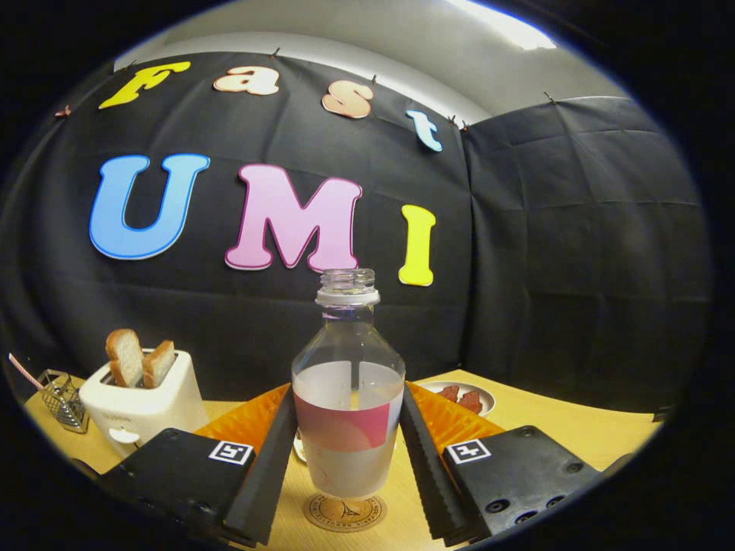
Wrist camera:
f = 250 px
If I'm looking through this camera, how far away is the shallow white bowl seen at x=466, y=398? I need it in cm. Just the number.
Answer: 44.7
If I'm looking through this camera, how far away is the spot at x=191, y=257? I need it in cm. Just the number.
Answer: 42.0
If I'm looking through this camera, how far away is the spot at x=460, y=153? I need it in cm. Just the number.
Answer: 109.2
